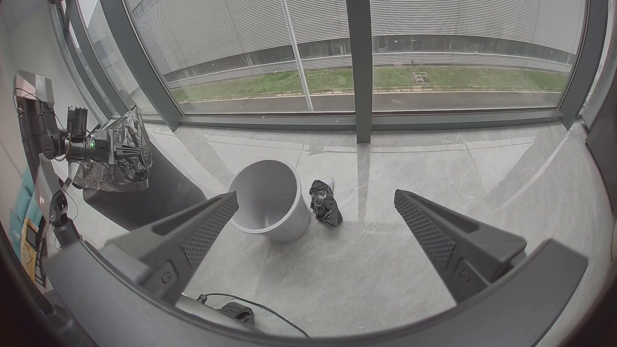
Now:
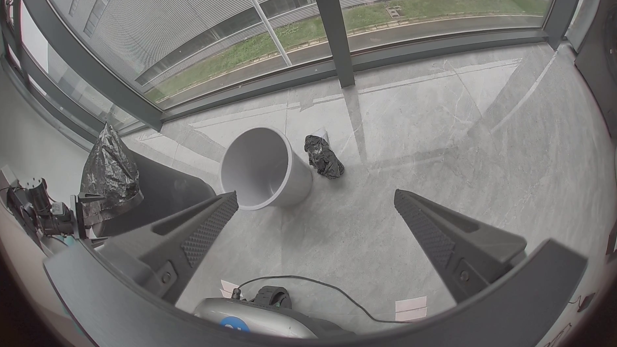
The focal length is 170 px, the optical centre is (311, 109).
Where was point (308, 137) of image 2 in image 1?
[315, 182]
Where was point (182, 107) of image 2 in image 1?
[203, 118]
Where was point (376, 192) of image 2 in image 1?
[368, 249]
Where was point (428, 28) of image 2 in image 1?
[447, 103]
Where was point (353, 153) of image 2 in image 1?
[353, 207]
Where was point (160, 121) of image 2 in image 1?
[177, 122]
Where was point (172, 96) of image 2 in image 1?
[194, 102]
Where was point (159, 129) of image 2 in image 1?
[174, 130]
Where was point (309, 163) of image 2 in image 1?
[310, 206]
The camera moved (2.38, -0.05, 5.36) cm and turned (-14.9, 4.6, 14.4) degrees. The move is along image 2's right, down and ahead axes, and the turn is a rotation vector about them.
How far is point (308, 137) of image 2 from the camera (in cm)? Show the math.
Same point in image 1: (315, 182)
Lens distortion: small
Corrected for the turn = (315, 182) rotated by (14.9, -4.6, -14.4) degrees = (313, 133)
Shift in x = 313 - 308 = 5 px, too small to triangulate
Depth: about 58.0 cm
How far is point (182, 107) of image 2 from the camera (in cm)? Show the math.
Same point in image 1: (203, 118)
Lens distortion: too large to triangulate
Depth: about 106.6 cm
